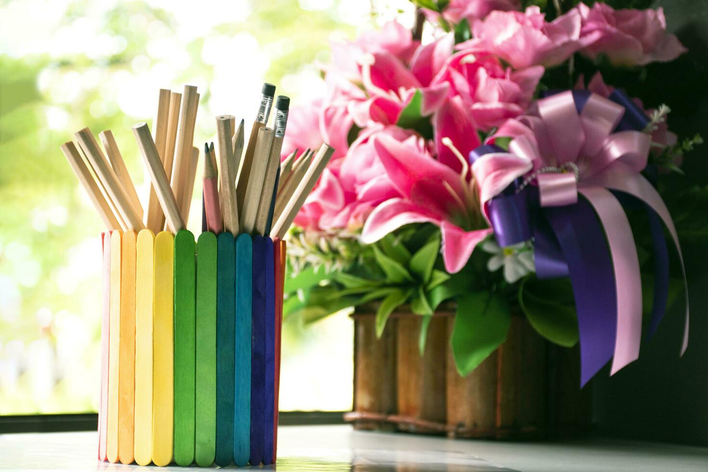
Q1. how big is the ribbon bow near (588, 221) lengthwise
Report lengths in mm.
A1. 155

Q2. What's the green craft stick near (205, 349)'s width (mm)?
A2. 9

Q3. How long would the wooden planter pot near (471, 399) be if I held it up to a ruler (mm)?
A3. 152

